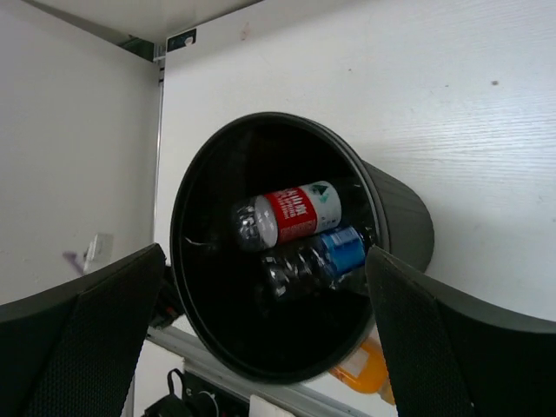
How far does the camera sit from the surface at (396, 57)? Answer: Approx. 0.498 metres
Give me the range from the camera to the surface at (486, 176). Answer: Approx. 0.426 metres
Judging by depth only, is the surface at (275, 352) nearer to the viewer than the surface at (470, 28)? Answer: Yes
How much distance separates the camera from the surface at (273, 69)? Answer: Approx. 0.633 metres
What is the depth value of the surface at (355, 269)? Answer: Approx. 0.415 metres
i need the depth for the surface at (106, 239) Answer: Approx. 0.461 metres
